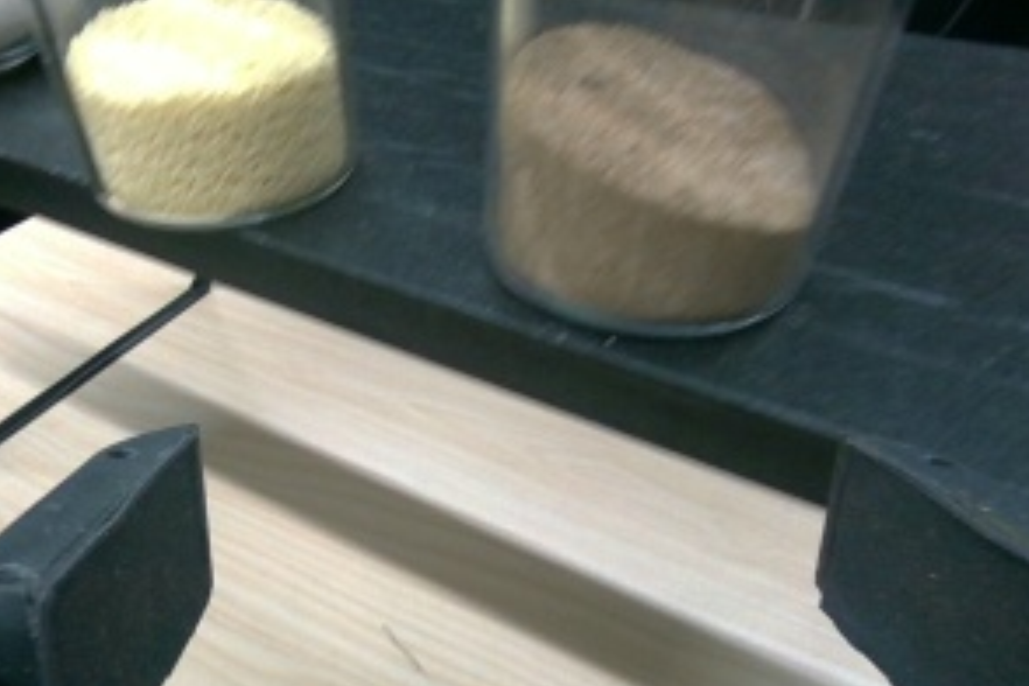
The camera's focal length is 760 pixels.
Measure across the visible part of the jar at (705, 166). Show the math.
Real span: about 5.6 cm
Edges: (491, 166), (845, 166)
Span in the image = 845 - 491 = 354 px
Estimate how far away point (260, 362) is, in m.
0.464
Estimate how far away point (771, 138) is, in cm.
10.9
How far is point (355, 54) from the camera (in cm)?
23.0
